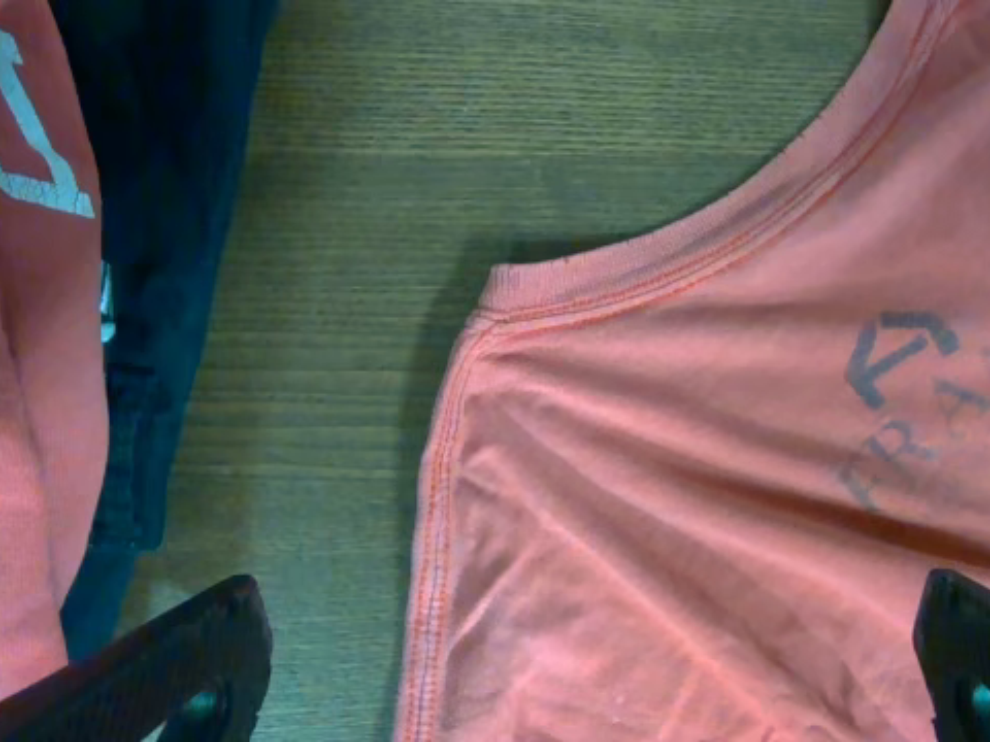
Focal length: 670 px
fingertips → the T-shirt @ 896,374 - 177 mm
fingertips → the dark garment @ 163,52 - 176 mm
